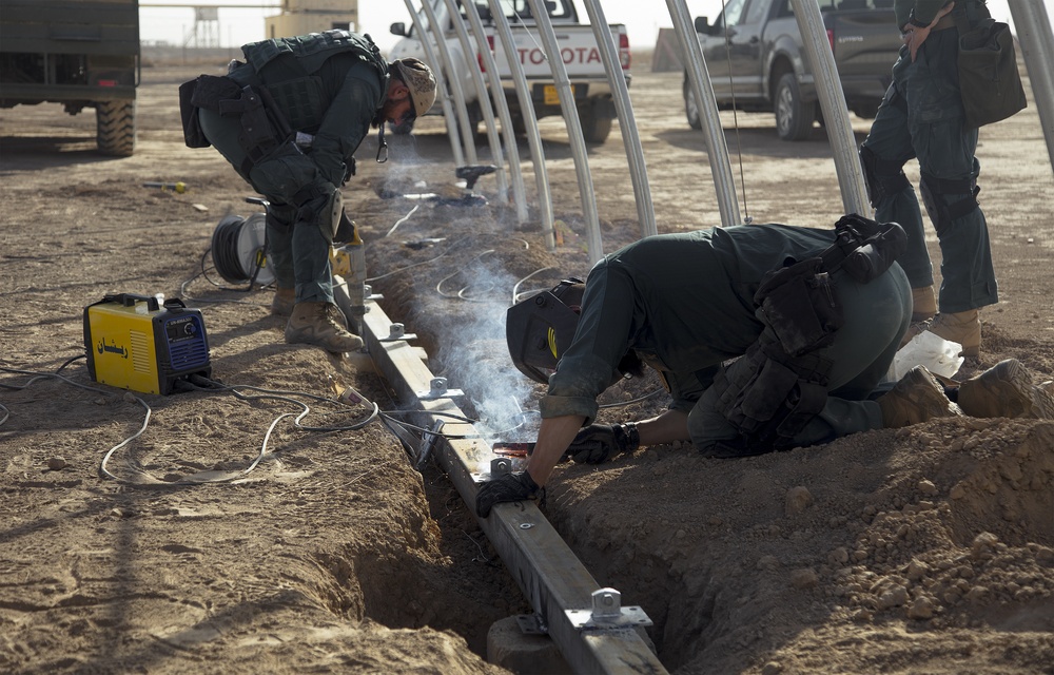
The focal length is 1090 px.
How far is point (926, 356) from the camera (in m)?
4.102
